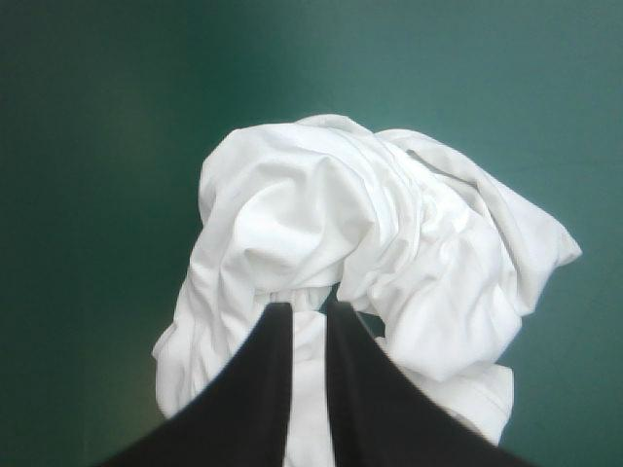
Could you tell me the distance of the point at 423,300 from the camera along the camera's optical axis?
32.6cm

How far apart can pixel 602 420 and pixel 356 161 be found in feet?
0.772

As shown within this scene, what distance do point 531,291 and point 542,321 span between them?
0.021 metres

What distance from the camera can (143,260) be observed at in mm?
383

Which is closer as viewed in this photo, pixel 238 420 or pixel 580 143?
pixel 238 420

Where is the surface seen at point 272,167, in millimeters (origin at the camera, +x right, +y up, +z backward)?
(-24, 28, -323)

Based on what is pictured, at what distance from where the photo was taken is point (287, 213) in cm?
33.1

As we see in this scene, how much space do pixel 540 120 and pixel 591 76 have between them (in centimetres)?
4.7

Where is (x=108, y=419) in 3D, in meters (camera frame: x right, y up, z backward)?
(-0.150, -0.159, -0.366)

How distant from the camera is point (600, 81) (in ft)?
1.145

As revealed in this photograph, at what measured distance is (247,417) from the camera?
0.229ft

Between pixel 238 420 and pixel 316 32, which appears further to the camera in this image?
pixel 316 32

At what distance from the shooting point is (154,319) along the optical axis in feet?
1.226

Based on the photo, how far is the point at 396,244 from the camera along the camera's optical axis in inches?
13.64

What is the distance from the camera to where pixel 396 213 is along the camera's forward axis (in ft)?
1.162

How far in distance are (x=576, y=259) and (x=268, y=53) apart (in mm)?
277

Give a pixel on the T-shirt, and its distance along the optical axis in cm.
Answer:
(389, 244), 34.7 cm
